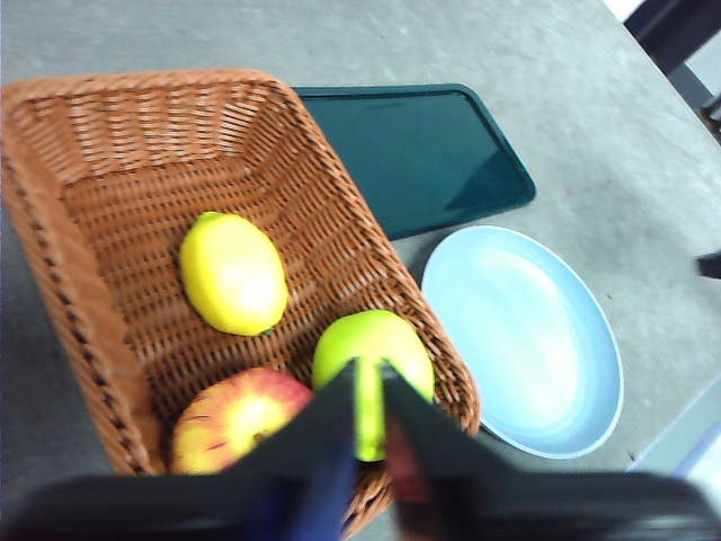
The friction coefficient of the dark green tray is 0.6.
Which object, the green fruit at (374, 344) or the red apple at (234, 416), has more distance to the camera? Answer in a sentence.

The green fruit is further.

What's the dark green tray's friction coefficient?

0.6

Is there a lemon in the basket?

Yes, there is.

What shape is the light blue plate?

The light blue plate is round.

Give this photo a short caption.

Fruit in a wicker basket beside a plate and tray

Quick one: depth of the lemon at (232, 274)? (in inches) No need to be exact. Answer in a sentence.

It's about 11 inches away.

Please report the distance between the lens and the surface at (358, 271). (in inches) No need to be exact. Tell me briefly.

Approximately 14 inches.

